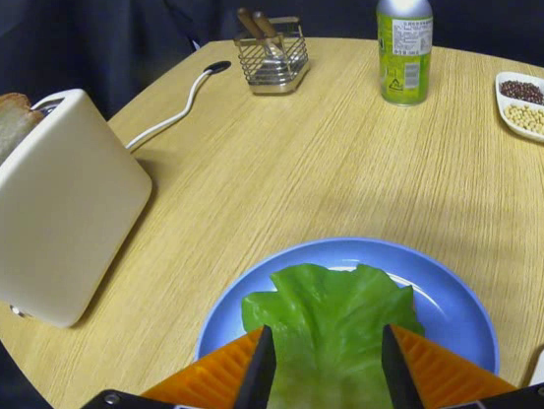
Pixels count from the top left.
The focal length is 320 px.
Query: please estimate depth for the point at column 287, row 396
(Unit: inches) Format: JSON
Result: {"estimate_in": 6.7}
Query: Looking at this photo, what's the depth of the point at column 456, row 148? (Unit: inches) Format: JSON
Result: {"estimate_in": 11.6}
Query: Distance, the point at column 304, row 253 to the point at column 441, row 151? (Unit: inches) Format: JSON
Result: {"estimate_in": 7.7}
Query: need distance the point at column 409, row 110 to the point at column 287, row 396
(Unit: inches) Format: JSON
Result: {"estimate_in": 14.3}
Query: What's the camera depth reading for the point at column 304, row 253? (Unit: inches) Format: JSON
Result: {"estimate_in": 9.3}
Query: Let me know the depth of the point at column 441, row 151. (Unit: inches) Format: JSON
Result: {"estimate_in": 11.8}
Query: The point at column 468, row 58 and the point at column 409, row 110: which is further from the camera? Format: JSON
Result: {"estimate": "point at column 468, row 58"}
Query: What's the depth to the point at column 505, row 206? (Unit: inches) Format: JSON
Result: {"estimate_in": 9.3}
